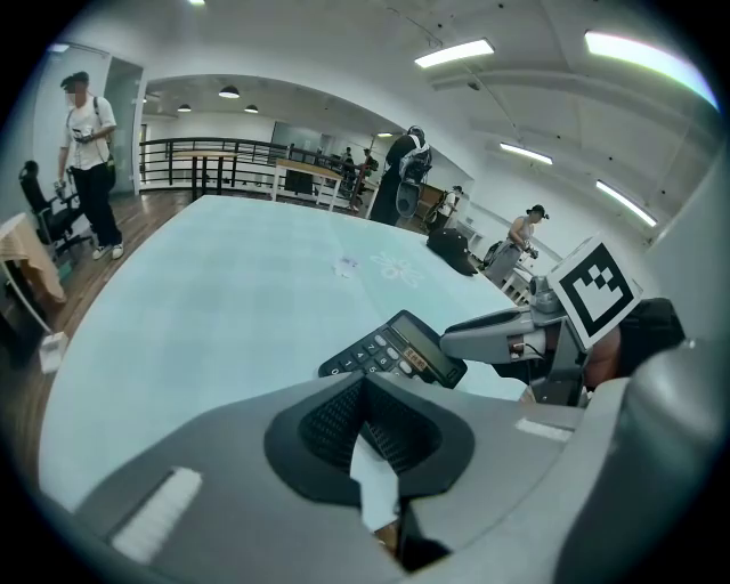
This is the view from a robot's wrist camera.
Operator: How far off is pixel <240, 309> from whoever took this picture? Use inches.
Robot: Roughly 7.8 in.
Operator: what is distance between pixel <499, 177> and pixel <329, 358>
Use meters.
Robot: 6.013 m
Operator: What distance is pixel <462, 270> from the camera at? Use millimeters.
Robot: The camera is 625 mm from pixel <462, 270>.
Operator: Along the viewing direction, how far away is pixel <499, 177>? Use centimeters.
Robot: The depth is 356.1 cm.
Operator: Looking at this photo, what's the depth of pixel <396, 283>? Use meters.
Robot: The depth is 0.392 m.
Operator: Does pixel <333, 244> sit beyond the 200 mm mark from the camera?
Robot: Yes.
